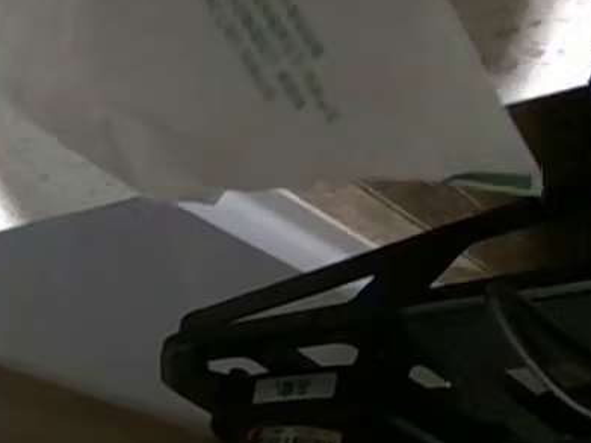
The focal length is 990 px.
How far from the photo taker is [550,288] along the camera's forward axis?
1.017ft

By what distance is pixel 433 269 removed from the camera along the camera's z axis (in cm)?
34.9

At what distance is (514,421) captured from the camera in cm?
39.0

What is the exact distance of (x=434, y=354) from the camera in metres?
0.359
